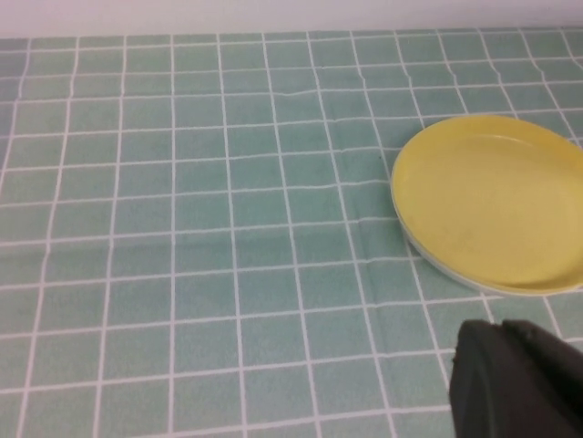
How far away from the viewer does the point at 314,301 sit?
424 mm

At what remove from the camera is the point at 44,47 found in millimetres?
621

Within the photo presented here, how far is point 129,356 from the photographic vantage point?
41.1cm

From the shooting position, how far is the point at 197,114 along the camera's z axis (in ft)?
1.81

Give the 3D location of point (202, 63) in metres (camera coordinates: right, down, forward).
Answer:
(-0.097, -0.175, 0.601)

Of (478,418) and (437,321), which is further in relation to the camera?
(437,321)

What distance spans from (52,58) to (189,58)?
14.9cm

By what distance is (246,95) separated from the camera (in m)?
0.57

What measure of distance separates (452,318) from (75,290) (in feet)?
0.96

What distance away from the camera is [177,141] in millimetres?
532

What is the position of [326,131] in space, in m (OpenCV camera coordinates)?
(0.033, -0.090, 0.532)

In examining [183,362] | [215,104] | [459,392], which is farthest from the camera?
[215,104]

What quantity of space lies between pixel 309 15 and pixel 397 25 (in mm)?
101

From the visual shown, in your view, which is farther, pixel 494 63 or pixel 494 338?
pixel 494 63

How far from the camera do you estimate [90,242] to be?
18.33 inches

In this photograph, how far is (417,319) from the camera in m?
0.41

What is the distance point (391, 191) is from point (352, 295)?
93mm

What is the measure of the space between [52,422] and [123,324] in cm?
8.1

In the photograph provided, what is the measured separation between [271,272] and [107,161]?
19.7 cm

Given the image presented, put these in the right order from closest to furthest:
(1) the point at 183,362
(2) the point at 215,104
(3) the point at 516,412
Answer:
1. (3) the point at 516,412
2. (1) the point at 183,362
3. (2) the point at 215,104

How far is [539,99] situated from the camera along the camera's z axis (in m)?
0.55

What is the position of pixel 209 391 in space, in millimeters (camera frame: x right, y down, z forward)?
(-58, 117, 391)

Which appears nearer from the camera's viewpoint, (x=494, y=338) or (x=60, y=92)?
(x=494, y=338)
